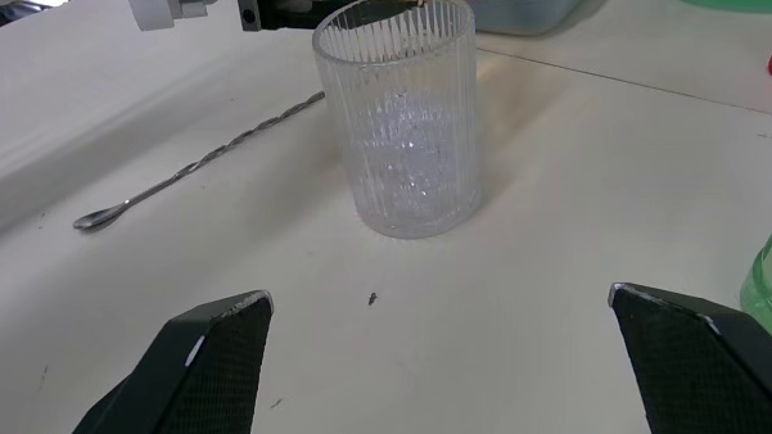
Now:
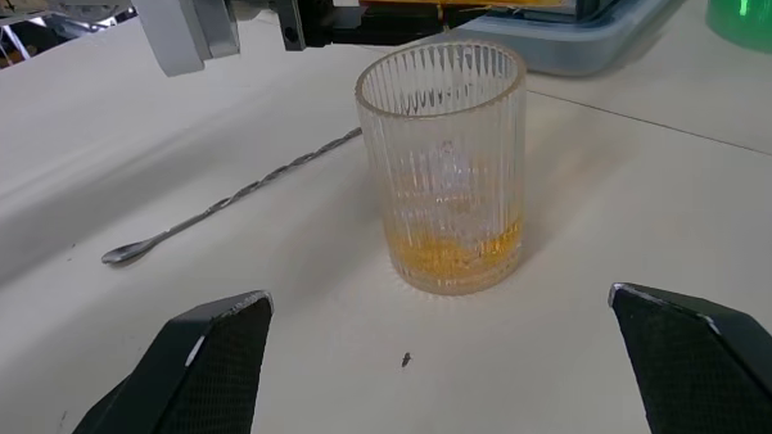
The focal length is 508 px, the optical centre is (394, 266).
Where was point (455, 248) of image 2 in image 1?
[414, 193]
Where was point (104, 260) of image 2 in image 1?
[76, 225]
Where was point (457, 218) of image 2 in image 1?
[415, 164]
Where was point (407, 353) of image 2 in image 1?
[373, 293]
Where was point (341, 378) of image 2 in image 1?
[312, 319]
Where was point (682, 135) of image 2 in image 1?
[628, 87]
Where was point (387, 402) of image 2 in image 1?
[356, 337]
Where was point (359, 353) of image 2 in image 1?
[328, 296]
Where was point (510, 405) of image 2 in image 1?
[469, 333]
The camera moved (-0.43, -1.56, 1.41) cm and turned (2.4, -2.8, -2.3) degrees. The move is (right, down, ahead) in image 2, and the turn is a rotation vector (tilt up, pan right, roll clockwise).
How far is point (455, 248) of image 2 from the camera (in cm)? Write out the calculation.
In image 1: (414, 193)
Lens distortion: small
Without the rotation = (414, 193) rotated by (-2.4, 2.8, 2.3) degrees = (441, 216)
Parallax in y = 216 - 248 = -32 px
Pixels from centre = 216 - 266 = -50 px
Depth = (focal length · move down - pixels from centre · move ahead) / parallax = (508 · (-1.56) - (-50) · 1.41) / (-32) = (-792.48 - (-70.5)) / (-32) = -721.98 / (-32) = 22.6 cm
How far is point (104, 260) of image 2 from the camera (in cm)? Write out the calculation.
In image 1: (76, 225)
Lens distortion: small
Without the rotation = (76, 225) rotated by (-2.4, 2.8, 2.3) degrees = (112, 235)
Parallax in y = 235 - 260 = -25 px
Pixels from centre = 235 - 266 = -31 px
Depth = (focal length · move down - pixels from centre · move ahead) / parallax = (508 · (-1.56) - (-31) · 1.41) / (-25) = (-792.48 - (-43.71)) / (-25) = -748.77 / (-25) = 30.0 cm
